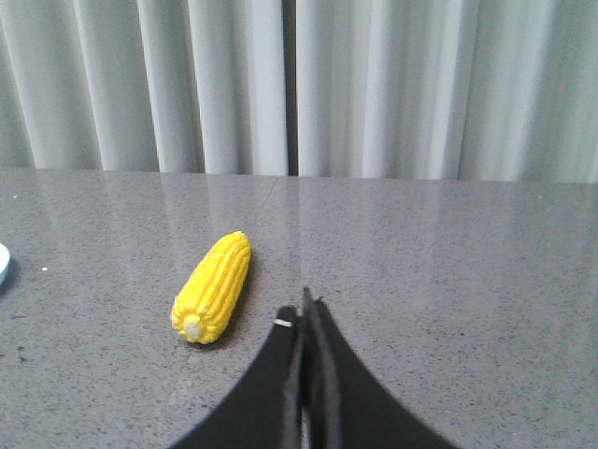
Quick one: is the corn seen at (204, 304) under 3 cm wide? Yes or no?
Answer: no
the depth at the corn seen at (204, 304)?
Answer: The camera is 38.7 cm from the corn seen at (204, 304).
